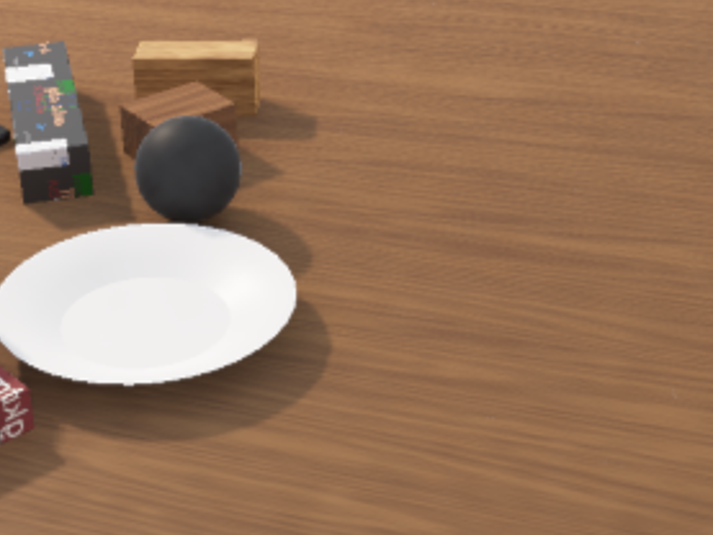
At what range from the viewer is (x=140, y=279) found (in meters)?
0.889

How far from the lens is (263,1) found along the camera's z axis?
1.291m

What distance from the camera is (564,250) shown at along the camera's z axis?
0.922 m

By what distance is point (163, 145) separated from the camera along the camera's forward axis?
0.917 m

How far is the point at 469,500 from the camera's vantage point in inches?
28.45

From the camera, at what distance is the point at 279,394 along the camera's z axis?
79.5cm

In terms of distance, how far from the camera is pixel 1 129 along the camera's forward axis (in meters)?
1.059
